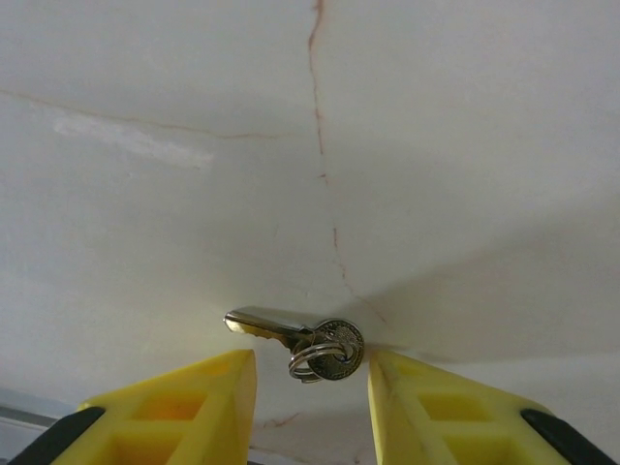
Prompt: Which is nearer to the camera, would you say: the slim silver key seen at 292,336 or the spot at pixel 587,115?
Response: The spot at pixel 587,115

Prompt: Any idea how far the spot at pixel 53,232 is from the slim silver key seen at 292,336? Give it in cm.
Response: Approx. 5.9 cm

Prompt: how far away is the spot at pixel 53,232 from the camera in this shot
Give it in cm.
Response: Approx. 8.5 cm

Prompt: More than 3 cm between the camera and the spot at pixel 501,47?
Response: Yep

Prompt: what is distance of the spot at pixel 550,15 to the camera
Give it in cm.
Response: Approx. 6.1 cm

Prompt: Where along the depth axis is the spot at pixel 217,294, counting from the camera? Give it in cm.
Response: Approx. 9.1 cm

